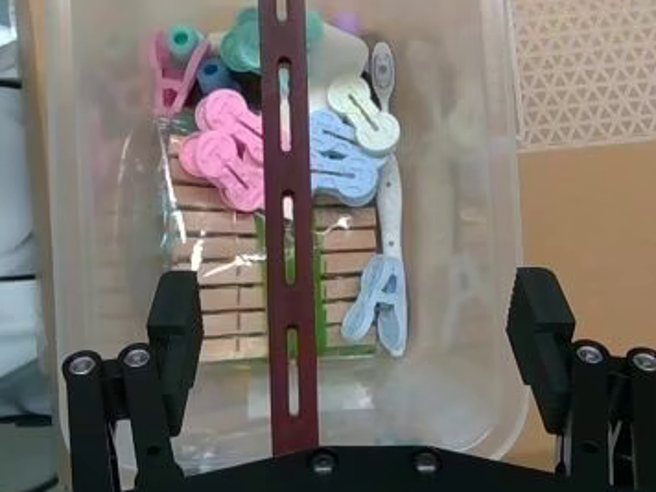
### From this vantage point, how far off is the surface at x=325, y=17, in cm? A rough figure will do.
44 cm

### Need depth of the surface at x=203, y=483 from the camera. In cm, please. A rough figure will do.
12 cm

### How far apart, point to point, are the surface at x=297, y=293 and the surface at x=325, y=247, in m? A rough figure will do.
0.16 m

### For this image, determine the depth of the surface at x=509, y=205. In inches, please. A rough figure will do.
12 in

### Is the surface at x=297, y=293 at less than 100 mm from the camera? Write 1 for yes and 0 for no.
0

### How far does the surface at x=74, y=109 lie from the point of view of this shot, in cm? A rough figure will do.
29 cm

